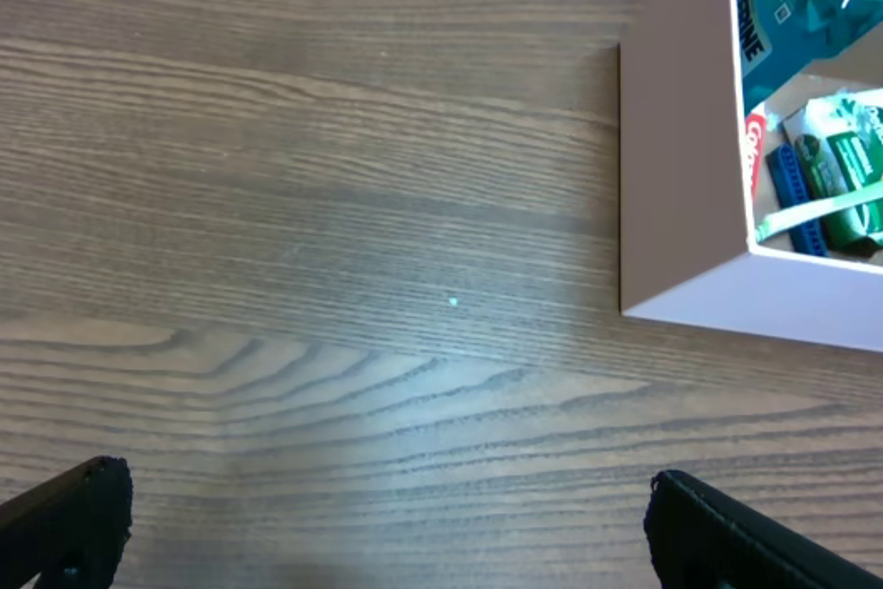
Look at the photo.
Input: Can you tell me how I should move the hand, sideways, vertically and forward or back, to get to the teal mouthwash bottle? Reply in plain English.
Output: The teal mouthwash bottle is 0.170 metres right, 0.074 metres up and 0.178 metres forward.
